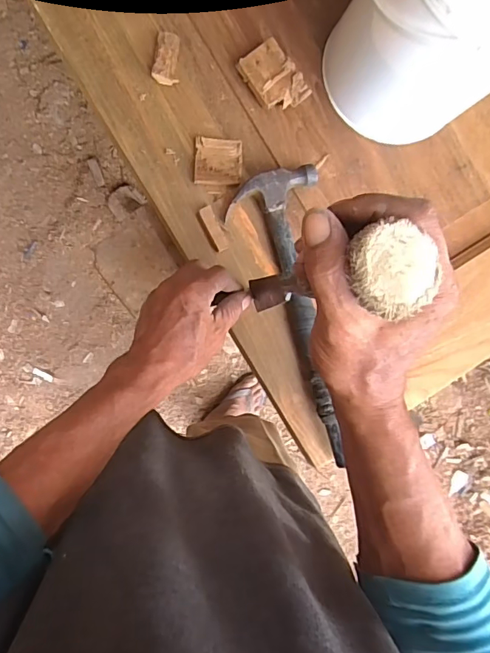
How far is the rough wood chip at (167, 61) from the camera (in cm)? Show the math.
Edges: (166, 31), (163, 85)
Real size ≈ 6.1 cm
Size in the image = √((166 − 163)² + (85 − 31)²) = 54 px
Focal length ≈ 460 px
Depth = focal length × real size / size in the image = 460 × 6.1 / 54 = 52.0 cm
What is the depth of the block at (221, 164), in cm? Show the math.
Edges: (193, 161), (242, 161)
Real size ≈ 5.5 cm
Size in the image = 242 − 193 = 49 px
Depth = focal length × real size / size in the image = 460 × 5.5 / 49 = 51.6 cm
